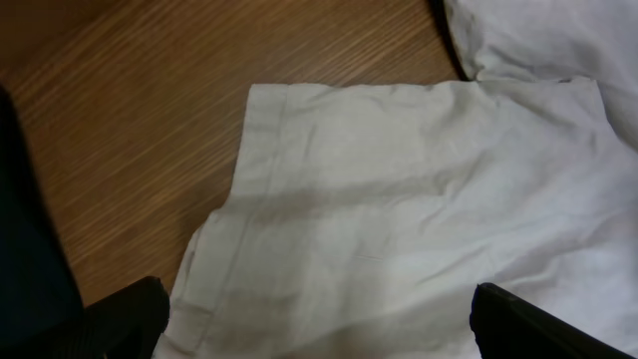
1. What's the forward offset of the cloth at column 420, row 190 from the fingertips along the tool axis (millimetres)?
158 millimetres forward.
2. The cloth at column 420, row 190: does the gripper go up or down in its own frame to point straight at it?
It's down in the gripper's frame.
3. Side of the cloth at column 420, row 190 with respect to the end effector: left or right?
Right, I think.
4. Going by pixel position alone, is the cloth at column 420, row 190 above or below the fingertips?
In the picture, the cloth at column 420, row 190 is above the fingertips.
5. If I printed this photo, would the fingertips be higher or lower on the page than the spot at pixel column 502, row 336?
In the photo, the fingertips appear higher than the spot at pixel column 502, row 336.
